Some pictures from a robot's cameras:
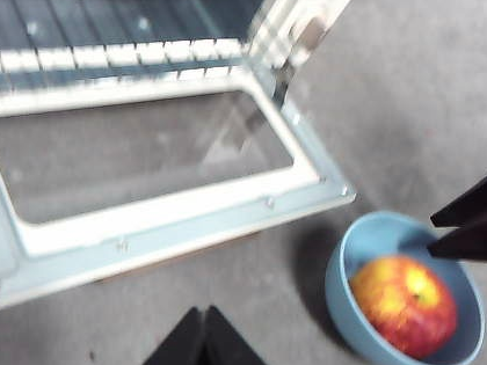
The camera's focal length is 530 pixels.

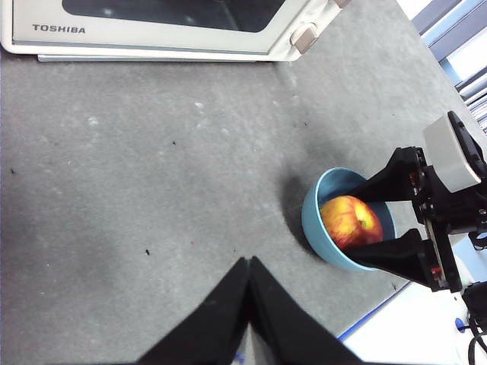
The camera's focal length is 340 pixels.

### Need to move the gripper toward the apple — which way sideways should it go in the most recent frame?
Right.

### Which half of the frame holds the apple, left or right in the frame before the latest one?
Right.

